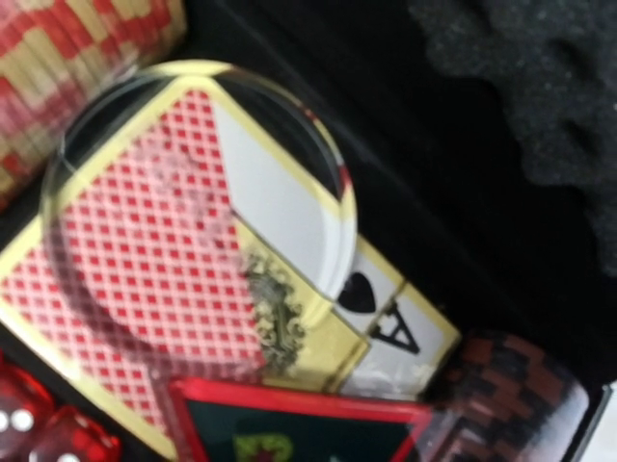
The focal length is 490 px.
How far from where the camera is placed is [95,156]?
90 mm

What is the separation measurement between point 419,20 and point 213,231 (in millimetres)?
63

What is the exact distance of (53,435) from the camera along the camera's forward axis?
8.6 centimetres

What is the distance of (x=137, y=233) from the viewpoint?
9.2 cm

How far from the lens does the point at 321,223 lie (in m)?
0.105

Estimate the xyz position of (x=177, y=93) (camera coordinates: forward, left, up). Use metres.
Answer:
(0.095, 0.025, 0.028)

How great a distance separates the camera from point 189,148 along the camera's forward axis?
0.096 meters

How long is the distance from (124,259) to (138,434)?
0.035 m

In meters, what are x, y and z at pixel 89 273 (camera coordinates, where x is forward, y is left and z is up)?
(0.088, 0.040, -0.008)

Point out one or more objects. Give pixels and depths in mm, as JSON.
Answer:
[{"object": "red deck", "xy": [125, 279], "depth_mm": 90}]

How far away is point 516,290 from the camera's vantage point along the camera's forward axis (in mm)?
111

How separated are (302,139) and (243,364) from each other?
0.048 metres

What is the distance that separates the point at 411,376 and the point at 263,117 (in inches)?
2.68

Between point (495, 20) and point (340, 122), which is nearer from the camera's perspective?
point (495, 20)

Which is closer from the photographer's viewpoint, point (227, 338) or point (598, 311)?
point (227, 338)

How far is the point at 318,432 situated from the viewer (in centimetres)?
10.0

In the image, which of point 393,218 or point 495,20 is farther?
point 393,218

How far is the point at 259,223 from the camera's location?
0.100 meters
